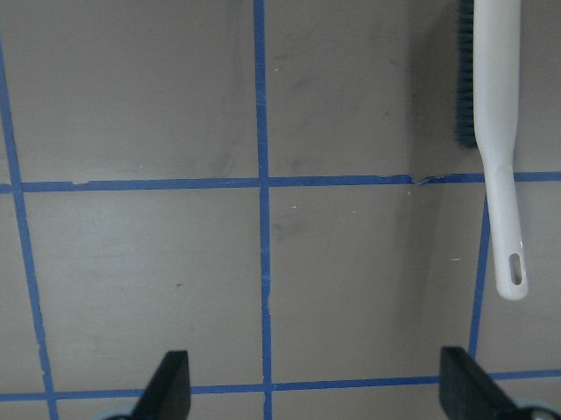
Q1. Quick sanity check: the surface at (51, 99) more than 200 mm out from the camera?
A1. yep

Q2. For the surface at (491, 159) and the surface at (213, 347), whose distance to the camera is larger?
A2. the surface at (213, 347)

Q3. Looking at this photo, what's the depth of the surface at (273, 257)?
A3. 440 mm

Q4. The surface at (369, 394) or the surface at (341, 81), which one's closer?
A4. the surface at (341, 81)

Q5. Estimate depth: the surface at (154, 175).
A5. 413 mm

Q6. Determine the distance from the surface at (369, 394) to the surface at (154, 175).
A6. 351 mm

